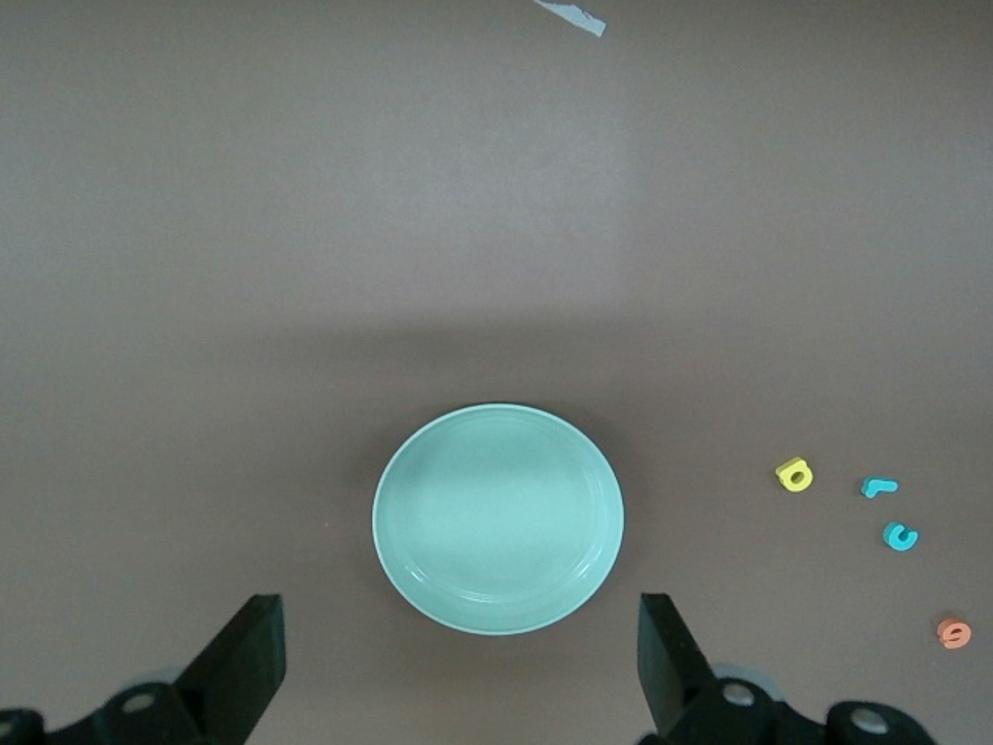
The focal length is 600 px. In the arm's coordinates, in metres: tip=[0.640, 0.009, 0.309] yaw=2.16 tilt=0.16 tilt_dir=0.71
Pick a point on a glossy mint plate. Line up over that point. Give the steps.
Glossy mint plate: pixel (498, 512)
Going straight down, the gripper lands at: (479, 360)
Error right in the image: about 0.013 m
Error up in the image: about -0.126 m
Image right, in the arm's axes = (cos(yaw), sin(yaw)) = (cos(2.16), sin(2.16)) = (-0.556, 0.831)
Image up, in the arm's axes = (-sin(yaw), cos(yaw)) = (-0.831, -0.556)
Move = error right * image right + error up * image up = 0.013 * (-0.556, 0.831) + (-0.126) * (-0.831, -0.556) = (0.097, 0.081) m
Target = tip + move = (0.640, 0.009) + (0.097, 0.081) = (0.737, 0.090) m
Distance to move = sqrt(0.097^2 + 0.081^2) = 0.126 m
Lined up to begin with (within 0.02 m)? 0.126 >= 0.02, so no
